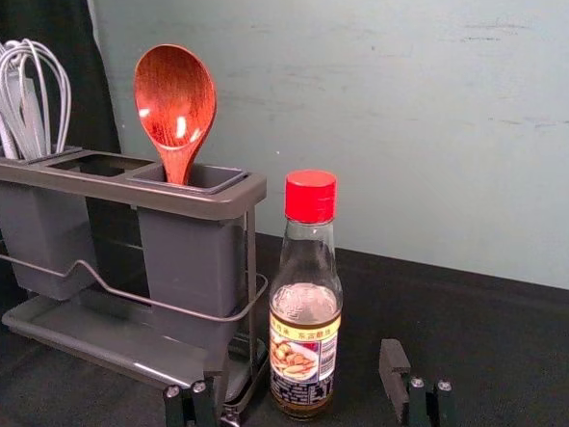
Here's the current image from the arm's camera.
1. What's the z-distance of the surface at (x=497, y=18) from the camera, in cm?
around 60 cm
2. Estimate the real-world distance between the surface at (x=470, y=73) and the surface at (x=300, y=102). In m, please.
around 0.30 m
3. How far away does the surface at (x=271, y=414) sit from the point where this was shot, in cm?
around 27 cm
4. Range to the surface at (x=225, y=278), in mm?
around 244 mm
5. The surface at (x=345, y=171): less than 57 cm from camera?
no
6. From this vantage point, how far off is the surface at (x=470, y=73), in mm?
around 638 mm
